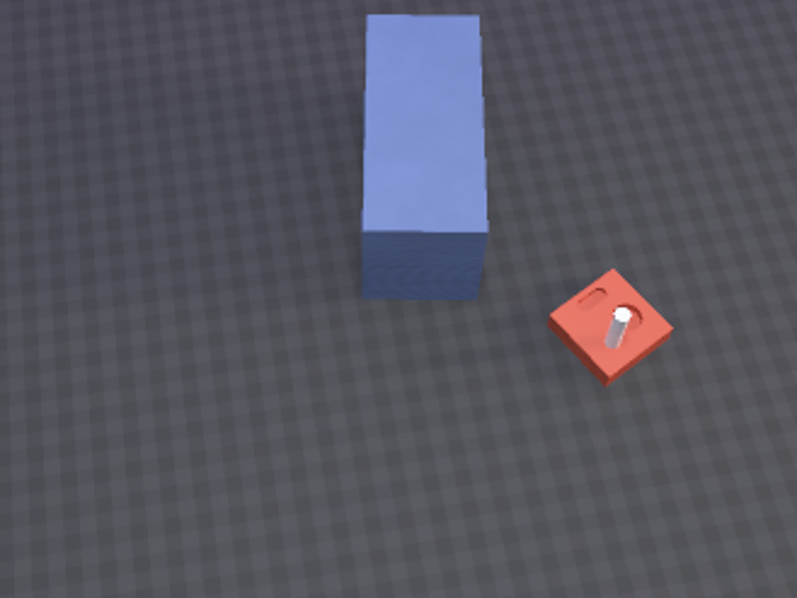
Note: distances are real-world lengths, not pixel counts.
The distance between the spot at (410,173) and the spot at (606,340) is 21.3 centimeters.
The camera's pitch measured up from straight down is 28 deg.
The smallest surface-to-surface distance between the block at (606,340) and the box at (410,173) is 6.3 centimeters.
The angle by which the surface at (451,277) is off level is 90 deg.
